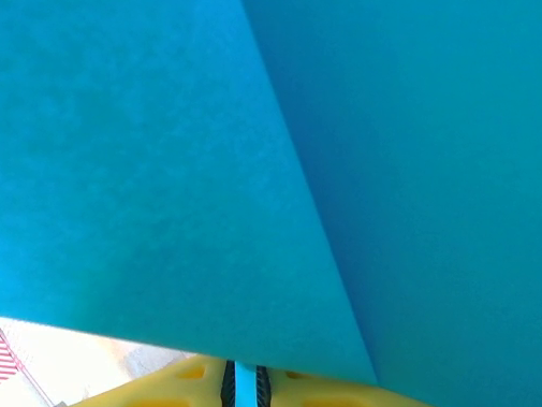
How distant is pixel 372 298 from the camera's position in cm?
6.2

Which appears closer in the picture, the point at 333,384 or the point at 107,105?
the point at 107,105

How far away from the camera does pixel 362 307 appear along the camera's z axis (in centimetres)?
6.4

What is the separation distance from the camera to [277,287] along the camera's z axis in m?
0.061

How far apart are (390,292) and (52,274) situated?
0.045 metres

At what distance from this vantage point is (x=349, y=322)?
2.61 inches

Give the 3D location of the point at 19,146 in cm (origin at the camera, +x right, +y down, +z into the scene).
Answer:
(-2.7, -0.6, 4.4)

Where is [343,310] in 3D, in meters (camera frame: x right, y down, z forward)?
(0.011, 0.016, 0.065)

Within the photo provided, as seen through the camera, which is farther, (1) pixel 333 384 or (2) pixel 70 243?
(1) pixel 333 384

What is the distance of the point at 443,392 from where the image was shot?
0.064 metres

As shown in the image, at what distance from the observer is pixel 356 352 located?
6.9 centimetres

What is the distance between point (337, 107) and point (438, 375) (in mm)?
42

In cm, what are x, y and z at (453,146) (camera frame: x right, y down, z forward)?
(1.9, -0.6, 4.6)

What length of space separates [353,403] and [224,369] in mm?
24

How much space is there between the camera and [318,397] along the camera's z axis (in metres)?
0.069

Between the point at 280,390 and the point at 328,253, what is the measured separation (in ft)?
0.086

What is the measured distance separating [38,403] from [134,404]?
59.6 cm

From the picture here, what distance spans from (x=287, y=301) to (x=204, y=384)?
0.077ft

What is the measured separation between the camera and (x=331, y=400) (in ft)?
0.230

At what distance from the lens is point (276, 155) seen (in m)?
0.054
